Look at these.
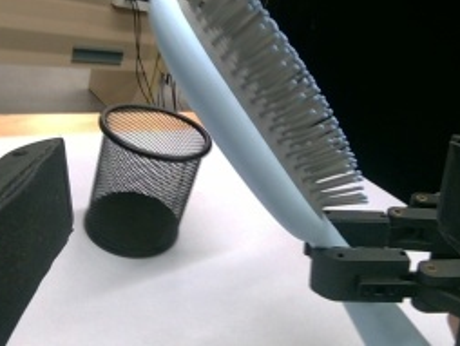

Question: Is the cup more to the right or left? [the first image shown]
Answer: Left

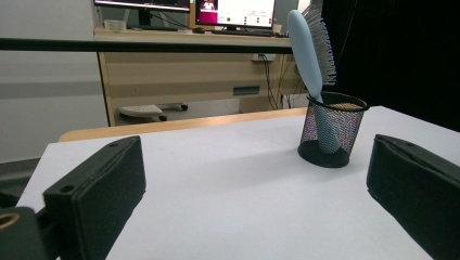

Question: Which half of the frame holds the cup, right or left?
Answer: Right

